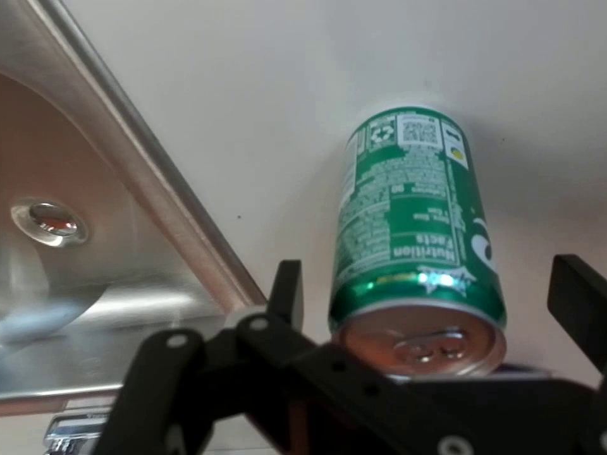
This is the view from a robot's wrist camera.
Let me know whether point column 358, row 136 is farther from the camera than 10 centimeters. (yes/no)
yes
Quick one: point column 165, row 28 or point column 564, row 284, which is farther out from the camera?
point column 165, row 28
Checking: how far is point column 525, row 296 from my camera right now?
about 28.1 centimeters
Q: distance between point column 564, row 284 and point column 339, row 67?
about 11.8 centimeters
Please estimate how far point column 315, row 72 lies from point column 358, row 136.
about 3.2 centimeters
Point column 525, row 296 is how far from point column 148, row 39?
about 25.0 centimeters
